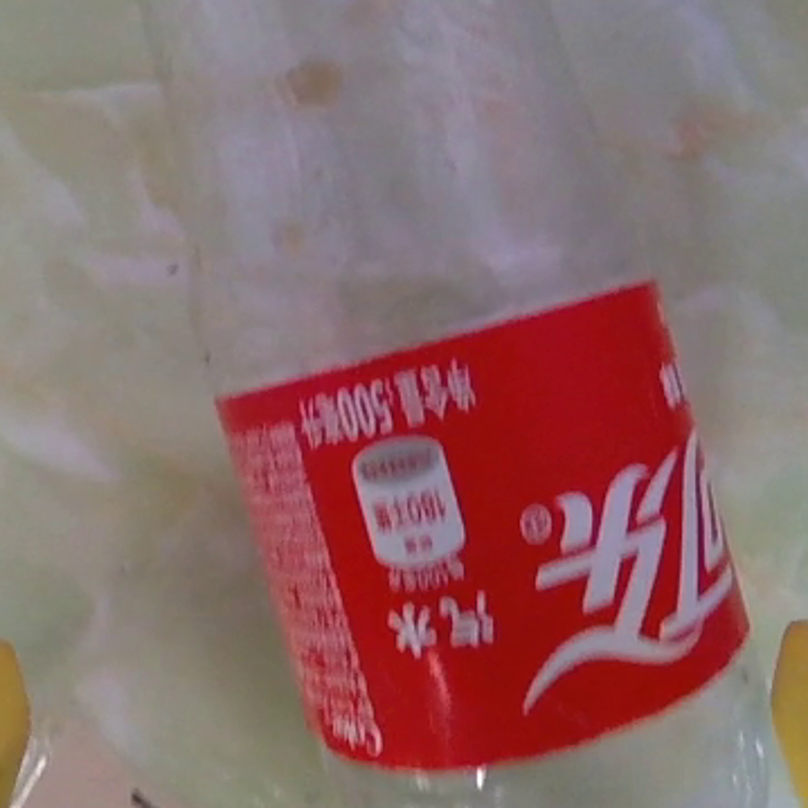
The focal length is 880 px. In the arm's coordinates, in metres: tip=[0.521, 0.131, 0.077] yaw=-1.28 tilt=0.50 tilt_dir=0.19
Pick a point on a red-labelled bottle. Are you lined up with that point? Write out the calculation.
Red-labelled bottle: pixel (487, 532)
Spot straight below the gripper: (398, 673)
Gap right in the picture ≈ 0.009 m
Gap up in the picture ≈ 0.015 m
Picture right, in the arm's axes = (cos(yaw), sin(yaw)) = (cos(-1.28), sin(-1.28)) = (0.287, -0.958)
Picture up, in the arm's axes = (-sin(yaw), cos(yaw)) = (0.958, 0.287)
Move = gap right × picture right + gap up × picture up = 0.009 × (0.287, -0.958) + 0.015 × (0.958, 0.287) = (0.017, -0.004) m
Goal = tip + move = (0.521, 0.131) + (0.017, -0.004) = (0.538, 0.127) m
Length of the move = √(0.017² + (-0.004)²) = 0.017 m
Lined up (within 0.02 m)? 0.017 < 0.02, so yes
